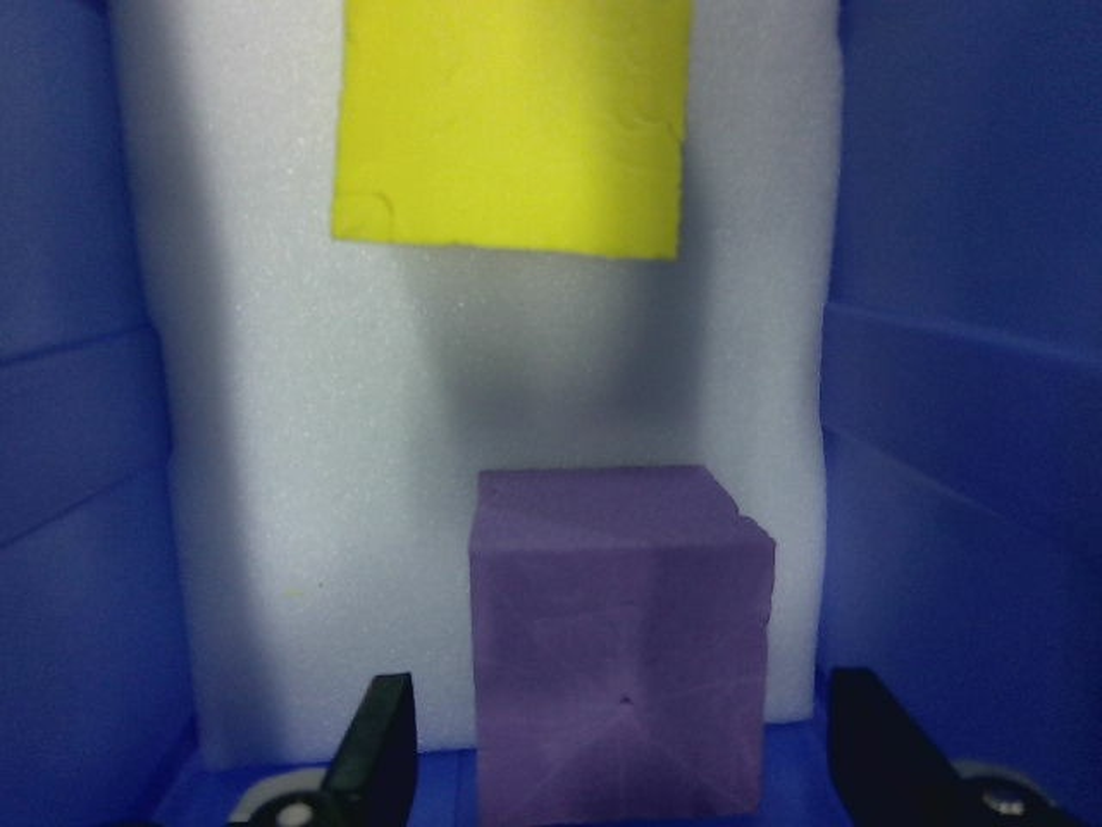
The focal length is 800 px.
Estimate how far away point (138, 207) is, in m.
0.191
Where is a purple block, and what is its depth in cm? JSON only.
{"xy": [620, 672], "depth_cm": 15.6}
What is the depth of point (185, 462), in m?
0.203
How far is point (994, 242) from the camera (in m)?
0.140
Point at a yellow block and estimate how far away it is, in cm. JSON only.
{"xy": [513, 121], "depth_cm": 13.3}
